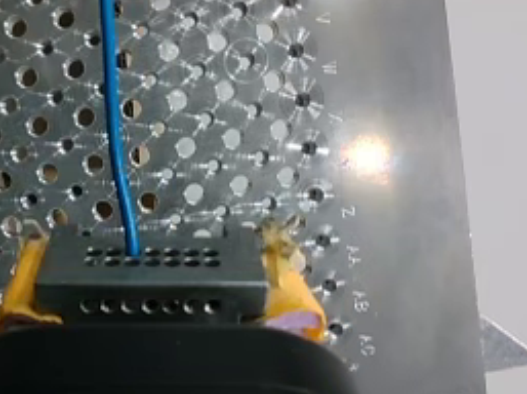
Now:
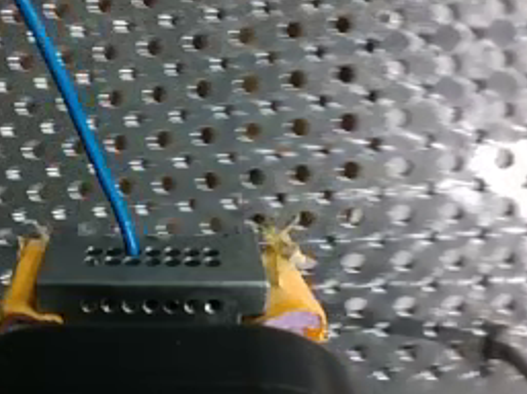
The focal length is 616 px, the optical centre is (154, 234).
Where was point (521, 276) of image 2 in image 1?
hidden
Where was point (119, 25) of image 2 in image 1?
out of view
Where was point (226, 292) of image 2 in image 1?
moved
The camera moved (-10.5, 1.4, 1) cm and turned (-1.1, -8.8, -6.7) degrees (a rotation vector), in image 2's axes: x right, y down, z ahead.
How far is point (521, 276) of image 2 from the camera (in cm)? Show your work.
Match in image 1: hidden, so can't triangulate
Depth ~ 27.0 cm
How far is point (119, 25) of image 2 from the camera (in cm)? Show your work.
Match in image 1: out of view, so can't triangulate
Depth ~ 28.3 cm
